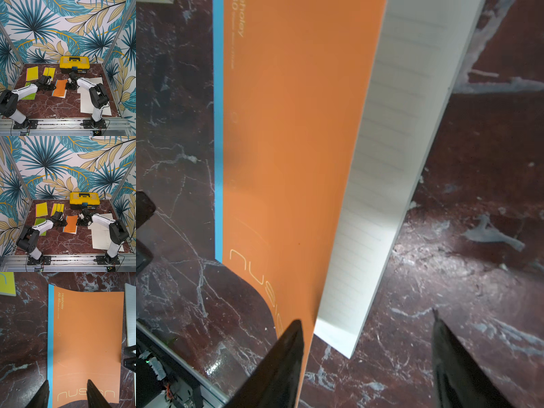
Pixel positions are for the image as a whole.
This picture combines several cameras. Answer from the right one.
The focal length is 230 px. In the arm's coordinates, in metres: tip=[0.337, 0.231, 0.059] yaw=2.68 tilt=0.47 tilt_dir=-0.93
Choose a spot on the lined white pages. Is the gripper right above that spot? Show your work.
Lined white pages: pixel (398, 140)
Spot straight below the gripper: (400, 272)
Gap right in the picture: about -0.003 m
Gap up in the picture: about 0.071 m
Picture right, in the arm's axes = (cos(yaw), sin(yaw)) = (cos(2.68), sin(2.68)) = (-0.895, 0.445)
Picture up, in the arm's axes = (-sin(yaw), cos(yaw)) = (-0.445, -0.895)
Move = gap right * picture right + gap up * picture up = -0.003 * (-0.895, 0.445) + 0.071 * (-0.445, -0.895) = (-0.029, -0.065) m
New position = tip + move = (0.337, 0.231) + (-0.029, -0.065) = (0.308, 0.166) m
Length of the move = sqrt((-0.029)^2 + (-0.065)^2) = 0.071 m
Lined up (within 0.02 m)? 0.071 >= 0.02, so no
